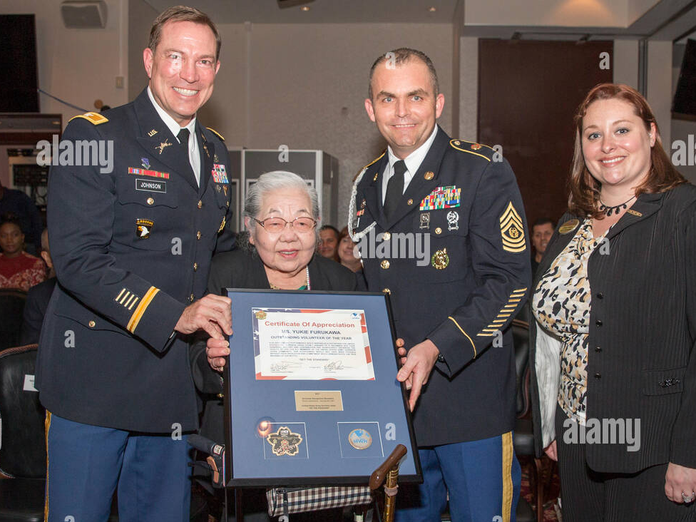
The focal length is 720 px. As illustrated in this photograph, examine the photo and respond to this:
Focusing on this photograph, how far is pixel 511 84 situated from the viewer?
26.9ft

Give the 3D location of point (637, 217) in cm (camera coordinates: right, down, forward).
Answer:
(74, -11, 181)

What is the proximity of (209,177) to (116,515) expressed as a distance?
124 centimetres

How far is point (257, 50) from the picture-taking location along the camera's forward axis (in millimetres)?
9586

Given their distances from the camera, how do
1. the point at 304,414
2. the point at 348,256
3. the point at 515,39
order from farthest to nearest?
1. the point at 515,39
2. the point at 348,256
3. the point at 304,414

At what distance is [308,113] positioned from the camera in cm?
952

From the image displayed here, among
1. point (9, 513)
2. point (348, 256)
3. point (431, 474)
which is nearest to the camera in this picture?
point (431, 474)

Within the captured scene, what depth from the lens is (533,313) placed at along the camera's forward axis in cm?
209

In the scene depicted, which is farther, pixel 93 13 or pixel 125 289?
pixel 93 13

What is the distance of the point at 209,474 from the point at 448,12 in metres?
7.84

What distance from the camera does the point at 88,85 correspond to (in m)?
8.43

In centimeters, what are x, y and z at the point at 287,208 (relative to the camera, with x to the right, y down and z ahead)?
(-17, -15, 207)

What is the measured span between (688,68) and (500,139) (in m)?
2.15

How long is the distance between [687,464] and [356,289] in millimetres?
1028

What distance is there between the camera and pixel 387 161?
2.16 meters

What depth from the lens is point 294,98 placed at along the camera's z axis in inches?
376

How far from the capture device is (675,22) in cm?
746

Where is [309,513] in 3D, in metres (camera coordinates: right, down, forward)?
(-0.12, 0.79, 2.27)

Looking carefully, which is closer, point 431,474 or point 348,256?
point 431,474

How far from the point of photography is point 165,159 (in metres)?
1.97

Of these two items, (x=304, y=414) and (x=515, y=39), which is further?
(x=515, y=39)

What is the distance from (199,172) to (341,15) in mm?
7547

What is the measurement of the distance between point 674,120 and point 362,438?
10.7 m
